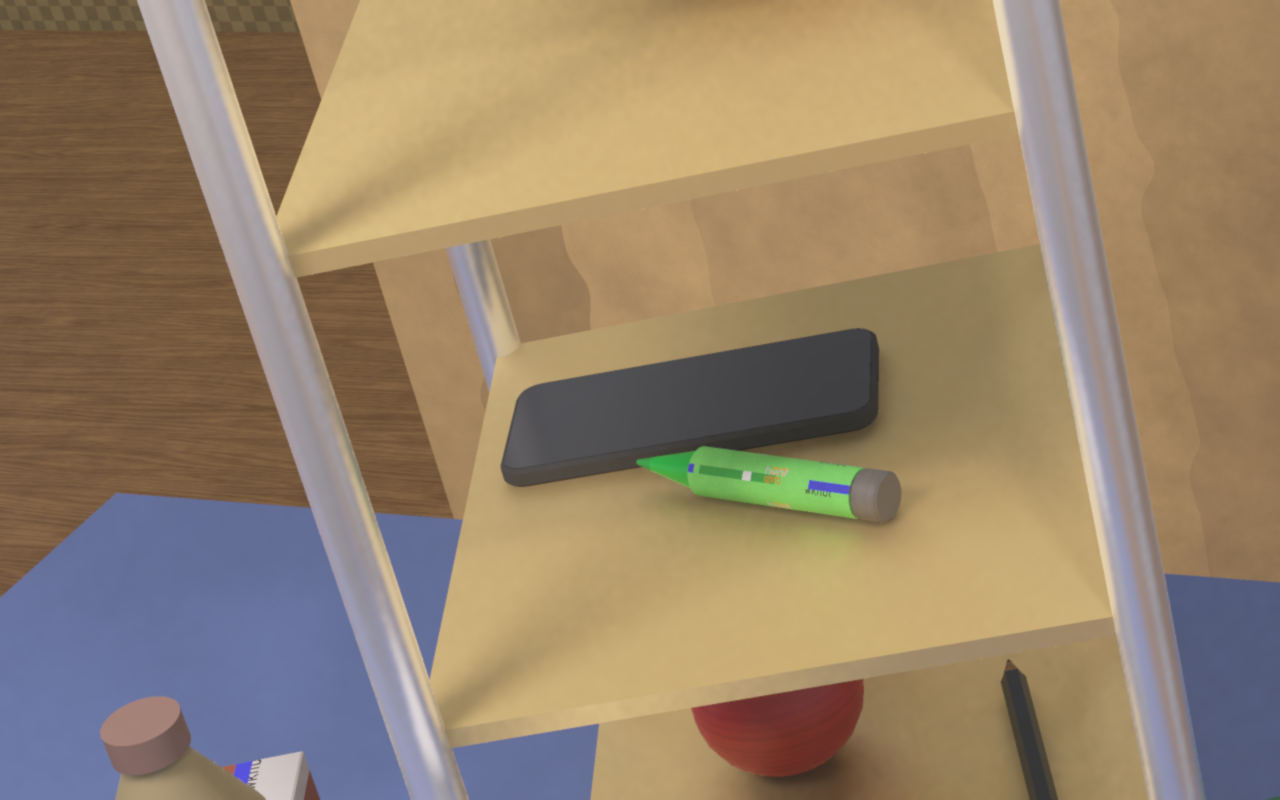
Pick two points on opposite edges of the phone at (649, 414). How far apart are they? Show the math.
Physical size ≈ 14.6 cm
Opposite edges: (507, 439), (878, 375)
Apparent size = √((878 − 507)² + (439 − 375)²) = 376 px
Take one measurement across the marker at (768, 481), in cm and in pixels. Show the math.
Physical size ≈ 1.8 cm
Opposite edges: (765, 504), (772, 455)
Apparent size = √((772 − 765)² + (504 − 455)²) = 49 px
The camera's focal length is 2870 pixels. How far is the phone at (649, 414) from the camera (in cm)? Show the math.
Distance from the camera = focal length × physical size / apparent size = 2870 × 14.6 / 376 = 111.4 cm
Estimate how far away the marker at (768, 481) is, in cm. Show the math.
Distance from the camera = focal length × physical size / apparent size = 2870 × 1.8 / 49 = 105.4 cm
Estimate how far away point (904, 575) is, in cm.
97.7
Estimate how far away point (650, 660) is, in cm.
96.9
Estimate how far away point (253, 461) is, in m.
3.713
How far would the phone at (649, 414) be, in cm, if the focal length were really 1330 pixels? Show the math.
Distance from the camera = focal length × physical size / apparent size = 1330 × 14.6 / 376 = 51.6 cm
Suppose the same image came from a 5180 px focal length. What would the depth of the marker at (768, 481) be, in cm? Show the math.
Distance from the camera = focal length × physical size / apparent size = 5180 × 1.8 / 49 = 190.3 cm
